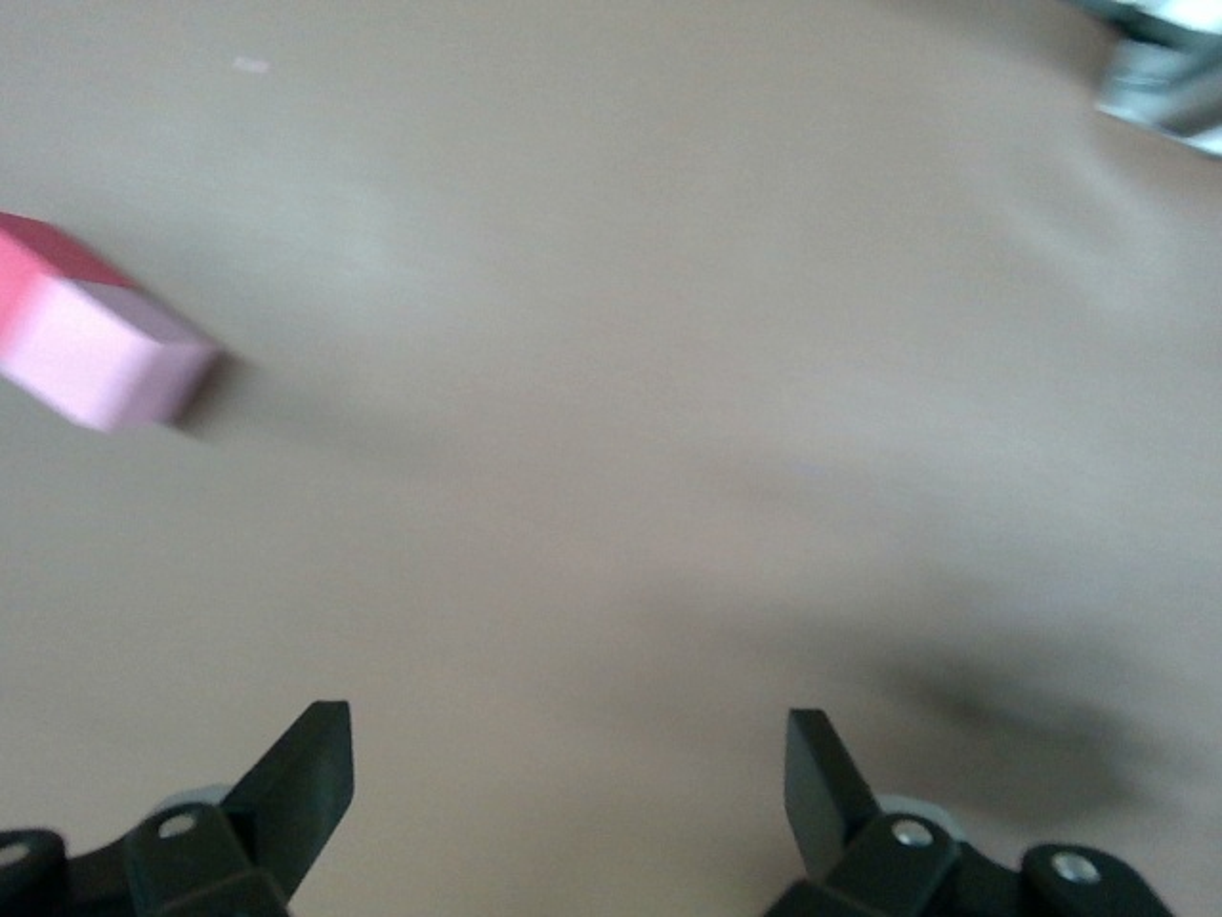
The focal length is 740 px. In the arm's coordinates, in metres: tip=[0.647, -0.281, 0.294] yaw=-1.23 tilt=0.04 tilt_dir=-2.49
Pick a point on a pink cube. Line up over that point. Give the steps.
Pink cube: pixel (90, 344)
Going straight down, the gripper lands at: (595, 507)
Error right in the picture ~ -0.263 m
Error up in the picture ~ 0.104 m
Picture right, in the arm's axes = (cos(yaw), sin(yaw)) = (cos(-1.23), sin(-1.23)) = (0.334, -0.942)
Picture up, in the arm's axes = (-sin(yaw), cos(yaw)) = (0.942, 0.334)
Move = error right * picture right + error up * picture up = -0.263 * (0.334, -0.942) + 0.104 * (0.942, 0.334) = (0.010, 0.282) m
Target = tip + move = (0.647, -0.281) + (0.010, 0.282) = (0.657, 0.001) m
Length of the move = sqrt(0.010**2 + 0.282**2) = 0.282 m
Lined up before moving (within 0.02 m)? 0.282 >= 0.02, so no
